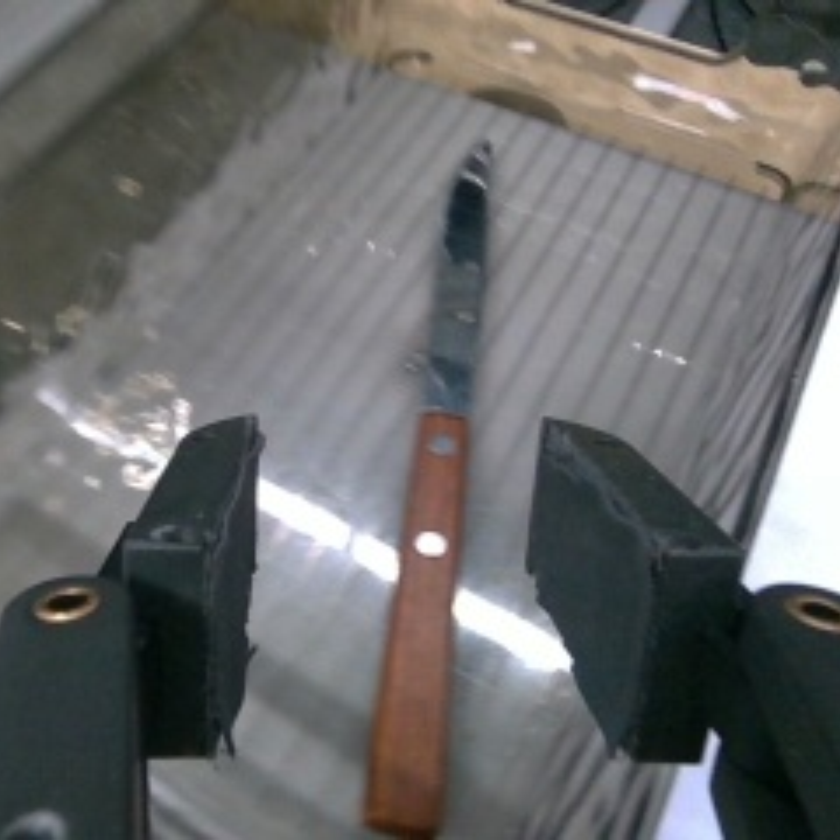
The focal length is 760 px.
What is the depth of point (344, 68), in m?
0.278
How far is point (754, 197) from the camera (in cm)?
24.5
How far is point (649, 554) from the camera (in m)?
0.070
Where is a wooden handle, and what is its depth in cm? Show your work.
Location: (411, 712)
Edges: (392, 621), (452, 627)
Apparent size = √((452 − 392)² + (627 − 621)²) = 60 px
Real size ≈ 1.4 cm
Distance = focal length × real size ÷ apparent size = 760 × 1.4 ÷ 60 = 17.7 cm
